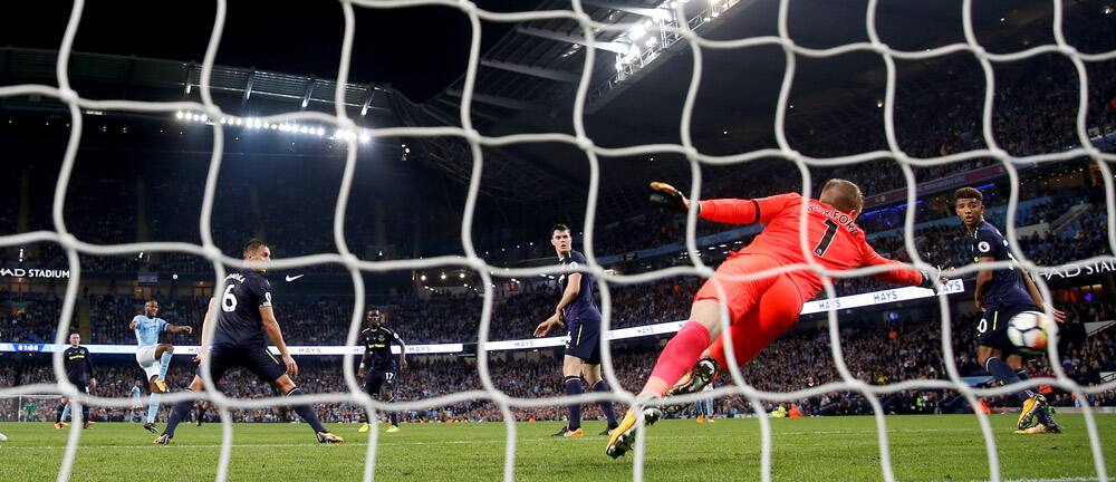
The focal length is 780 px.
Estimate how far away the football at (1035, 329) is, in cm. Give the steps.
Opposite edges: (1006, 332), (1057, 332)
Actual span ≈ 35.6 cm
Span in pixels = 1057 - 1006 = 51 px
Distance from the camera = focal length * actual span / span in pixels = 780 * 35.6 / 51 = 544.5 cm
